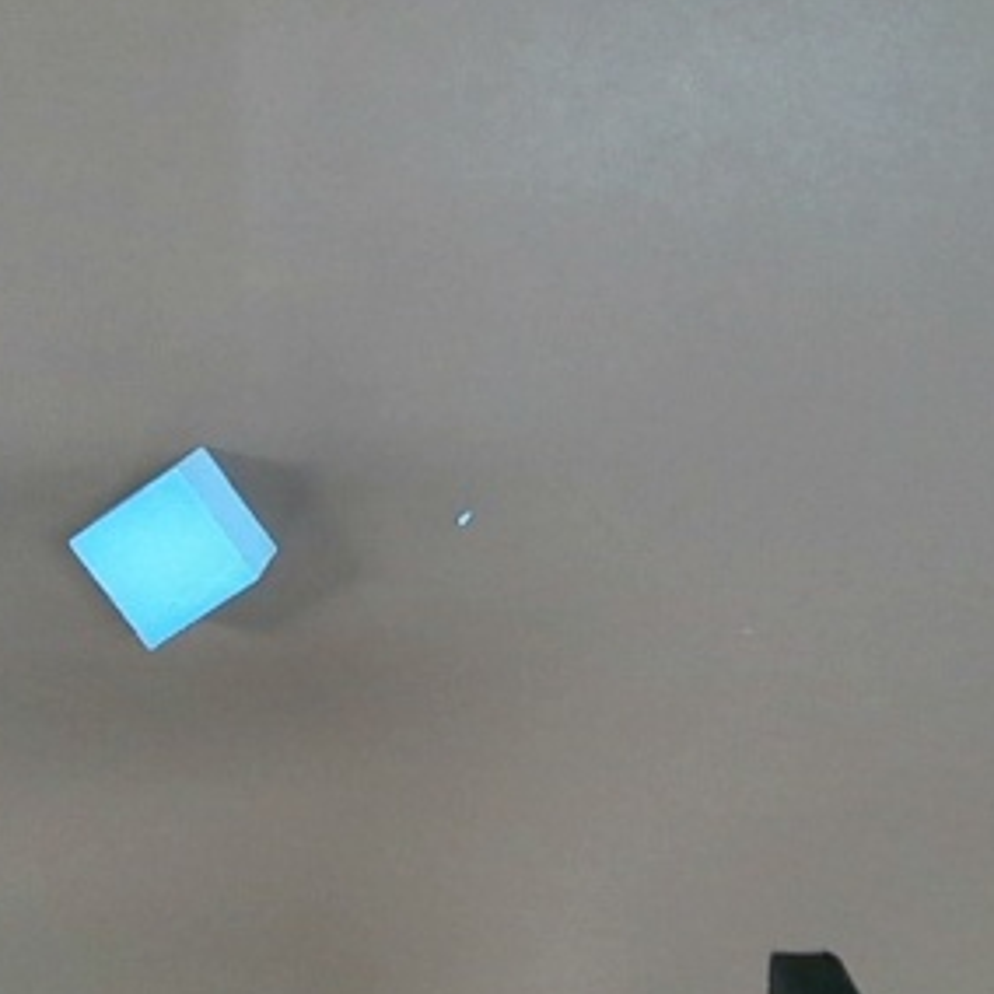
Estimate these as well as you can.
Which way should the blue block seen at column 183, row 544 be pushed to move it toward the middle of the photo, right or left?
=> right
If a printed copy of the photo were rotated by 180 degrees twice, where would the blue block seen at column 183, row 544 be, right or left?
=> left
